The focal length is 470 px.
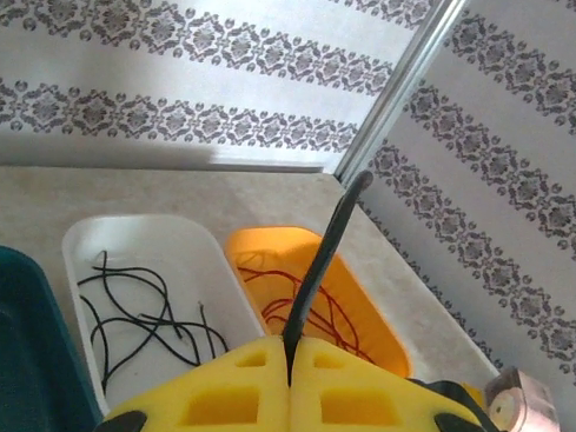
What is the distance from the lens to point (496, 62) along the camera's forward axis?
0.72 meters

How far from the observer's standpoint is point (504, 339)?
29.09 inches

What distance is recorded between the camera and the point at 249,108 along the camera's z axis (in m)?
0.74

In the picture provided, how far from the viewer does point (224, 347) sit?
495 mm

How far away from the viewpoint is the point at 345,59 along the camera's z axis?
765 mm

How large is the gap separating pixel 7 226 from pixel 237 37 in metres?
0.38

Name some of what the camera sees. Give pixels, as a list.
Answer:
- thin dark cable (323, 263)

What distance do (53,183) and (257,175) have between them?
1.080 feet

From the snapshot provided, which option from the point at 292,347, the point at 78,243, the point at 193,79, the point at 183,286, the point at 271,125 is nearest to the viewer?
the point at 292,347

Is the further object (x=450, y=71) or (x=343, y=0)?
(x=450, y=71)

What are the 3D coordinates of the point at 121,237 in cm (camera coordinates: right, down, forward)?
(-18.2, 2.3, 50.8)

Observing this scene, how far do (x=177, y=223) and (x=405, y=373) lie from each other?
0.989 ft

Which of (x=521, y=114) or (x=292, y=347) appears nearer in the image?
(x=292, y=347)

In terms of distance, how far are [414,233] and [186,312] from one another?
49.8cm

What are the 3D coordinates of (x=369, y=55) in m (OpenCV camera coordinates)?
(0.140, -0.275, 0.784)

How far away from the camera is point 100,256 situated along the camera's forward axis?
0.50 meters

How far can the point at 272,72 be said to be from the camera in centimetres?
70.8

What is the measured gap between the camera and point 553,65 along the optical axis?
660 millimetres
